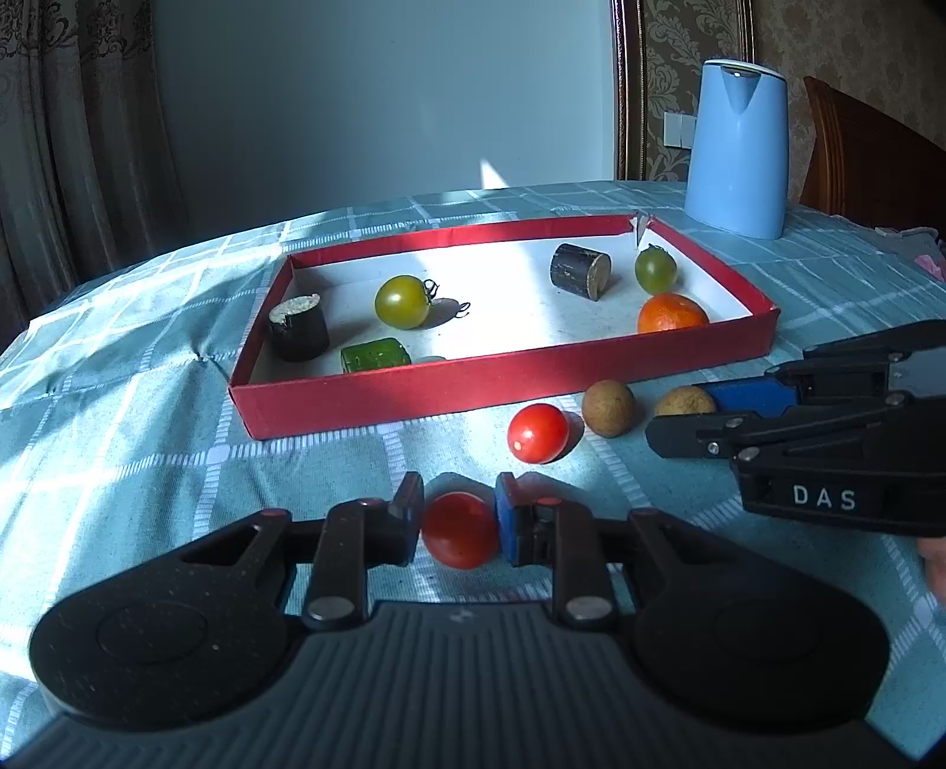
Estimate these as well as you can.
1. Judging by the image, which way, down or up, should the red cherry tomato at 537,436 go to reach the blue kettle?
Up
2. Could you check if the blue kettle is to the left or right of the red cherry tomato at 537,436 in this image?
Right
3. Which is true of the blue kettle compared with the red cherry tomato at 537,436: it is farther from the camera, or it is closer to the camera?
Farther
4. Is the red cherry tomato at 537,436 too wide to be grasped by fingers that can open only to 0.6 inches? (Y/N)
Y
